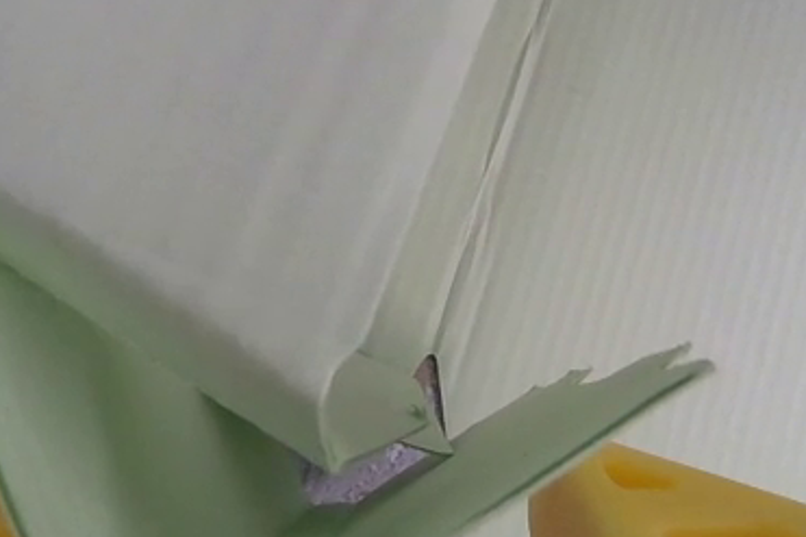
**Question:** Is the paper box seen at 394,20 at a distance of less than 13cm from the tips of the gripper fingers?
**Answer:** yes

